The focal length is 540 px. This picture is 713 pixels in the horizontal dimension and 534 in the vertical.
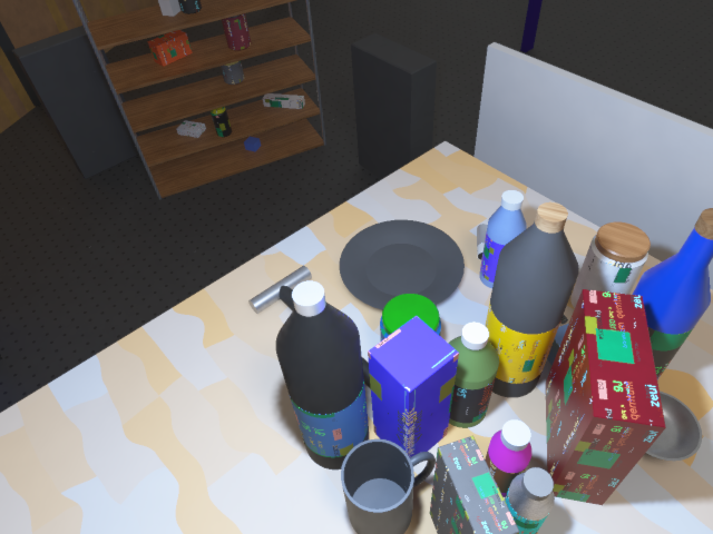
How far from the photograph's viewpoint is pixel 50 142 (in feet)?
8.305

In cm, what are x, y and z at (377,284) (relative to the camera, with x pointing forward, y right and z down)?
(90.5, 3.4, 2.9)

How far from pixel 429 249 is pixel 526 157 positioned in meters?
0.397

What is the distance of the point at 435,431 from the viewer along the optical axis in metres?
0.682

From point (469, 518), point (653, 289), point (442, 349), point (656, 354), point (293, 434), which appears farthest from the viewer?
point (293, 434)

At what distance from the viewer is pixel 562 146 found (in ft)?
3.587

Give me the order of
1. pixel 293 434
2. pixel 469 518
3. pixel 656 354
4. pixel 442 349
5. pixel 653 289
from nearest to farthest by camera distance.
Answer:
1. pixel 469 518
2. pixel 442 349
3. pixel 653 289
4. pixel 656 354
5. pixel 293 434

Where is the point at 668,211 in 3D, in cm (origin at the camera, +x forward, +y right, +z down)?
(98.7, 57.0, -10.1)

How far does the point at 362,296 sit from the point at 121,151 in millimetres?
1896

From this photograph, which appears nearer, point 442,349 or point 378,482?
point 442,349

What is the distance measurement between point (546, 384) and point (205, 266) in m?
1.441

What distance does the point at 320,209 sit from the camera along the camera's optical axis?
82.94 inches

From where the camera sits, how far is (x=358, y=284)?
0.896m

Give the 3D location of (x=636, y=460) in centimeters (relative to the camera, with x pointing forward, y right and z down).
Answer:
(55.4, 28.7, 19.8)

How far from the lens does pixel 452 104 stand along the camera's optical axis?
254.8 cm

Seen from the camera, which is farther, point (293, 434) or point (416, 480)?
point (293, 434)

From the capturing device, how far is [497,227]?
799 millimetres

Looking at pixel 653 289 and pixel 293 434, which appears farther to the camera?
pixel 293 434

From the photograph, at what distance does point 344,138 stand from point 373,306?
1686 mm

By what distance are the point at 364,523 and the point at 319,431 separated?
0.110 m

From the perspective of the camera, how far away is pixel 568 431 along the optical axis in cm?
59.9

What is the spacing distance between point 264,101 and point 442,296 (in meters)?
1.708

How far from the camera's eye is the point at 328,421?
1.970ft
